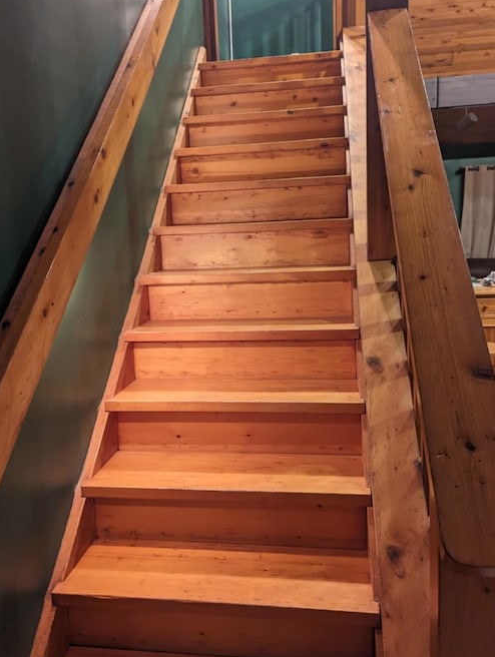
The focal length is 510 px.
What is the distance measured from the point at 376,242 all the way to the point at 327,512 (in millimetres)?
968

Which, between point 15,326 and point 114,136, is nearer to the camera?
point 15,326

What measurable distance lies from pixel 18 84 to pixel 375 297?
50.0 inches

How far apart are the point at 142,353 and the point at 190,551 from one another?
0.73 m

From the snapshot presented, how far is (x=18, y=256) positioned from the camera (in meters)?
1.26

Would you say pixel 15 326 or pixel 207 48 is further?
pixel 207 48

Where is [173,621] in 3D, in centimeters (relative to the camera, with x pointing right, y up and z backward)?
(-19, -76, -137)

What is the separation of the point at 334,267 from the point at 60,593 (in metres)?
1.43

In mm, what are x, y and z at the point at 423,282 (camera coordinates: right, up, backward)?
(323, 85, -941)

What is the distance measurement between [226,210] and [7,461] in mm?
1670

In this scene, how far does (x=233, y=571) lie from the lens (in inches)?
55.3

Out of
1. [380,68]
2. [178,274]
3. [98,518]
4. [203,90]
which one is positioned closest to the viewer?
[380,68]

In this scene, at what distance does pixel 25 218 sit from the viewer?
1.29 meters

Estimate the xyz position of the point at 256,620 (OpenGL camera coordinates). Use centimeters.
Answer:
(2, -73, -133)

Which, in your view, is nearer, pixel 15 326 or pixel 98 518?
pixel 15 326

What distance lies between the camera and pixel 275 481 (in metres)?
1.50

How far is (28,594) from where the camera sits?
1.29 meters

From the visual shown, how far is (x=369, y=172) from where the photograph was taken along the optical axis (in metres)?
1.79

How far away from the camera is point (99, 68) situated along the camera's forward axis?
1.74 meters

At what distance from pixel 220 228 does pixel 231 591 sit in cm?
148

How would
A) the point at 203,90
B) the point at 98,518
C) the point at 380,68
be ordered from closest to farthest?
the point at 380,68 → the point at 98,518 → the point at 203,90

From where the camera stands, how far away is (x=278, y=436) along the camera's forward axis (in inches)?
65.1

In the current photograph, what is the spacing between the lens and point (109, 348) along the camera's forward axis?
181 cm
